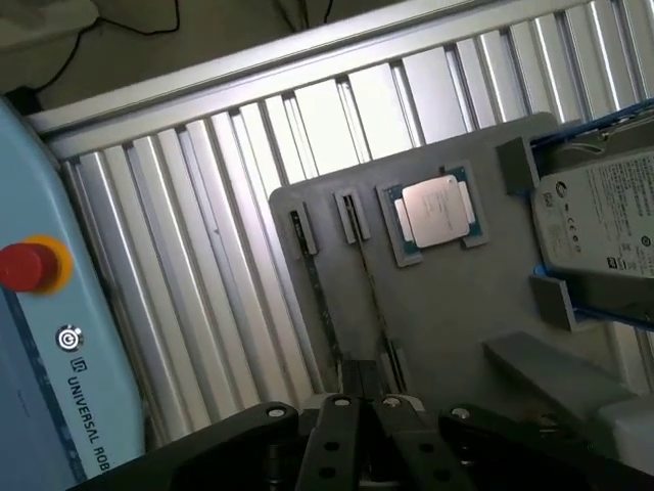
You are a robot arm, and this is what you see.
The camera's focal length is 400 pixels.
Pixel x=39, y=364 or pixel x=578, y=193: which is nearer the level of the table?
Pixel x=39, y=364 is lower.

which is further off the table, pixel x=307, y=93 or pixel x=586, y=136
It's pixel x=586, y=136.

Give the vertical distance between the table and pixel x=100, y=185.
It's 0.0cm up.

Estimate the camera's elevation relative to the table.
The camera is at 28.7cm.

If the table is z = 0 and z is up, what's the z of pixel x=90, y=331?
It's 4.0cm up.

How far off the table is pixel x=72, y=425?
Its height is 3.9cm.

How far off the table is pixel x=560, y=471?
It's 20.9cm up.

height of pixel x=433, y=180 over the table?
Its height is 2.1cm.

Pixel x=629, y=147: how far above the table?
Its height is 10.8cm.

